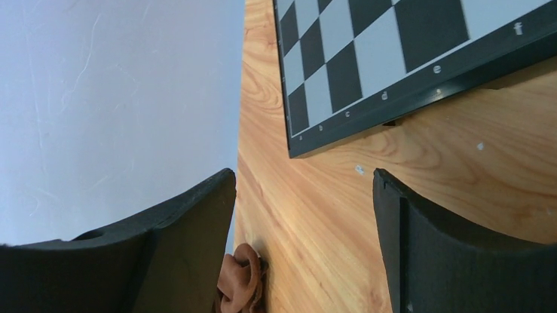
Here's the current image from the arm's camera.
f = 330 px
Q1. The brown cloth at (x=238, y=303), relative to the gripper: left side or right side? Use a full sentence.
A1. In the photo, the brown cloth at (x=238, y=303) is found to the left of the gripper.

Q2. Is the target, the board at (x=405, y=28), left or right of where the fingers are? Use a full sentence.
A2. In the photo, the board at (x=405, y=28) is found to the right of the gripper.

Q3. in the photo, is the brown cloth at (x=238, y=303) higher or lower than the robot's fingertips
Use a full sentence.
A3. In the photo, the brown cloth at (x=238, y=303) appears lower than the robot's fingertips.

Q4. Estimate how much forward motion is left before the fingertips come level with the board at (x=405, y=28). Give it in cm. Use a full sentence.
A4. The remaining forward travel before the fingers are even with the board at (x=405, y=28) is 3.9 centimeters.

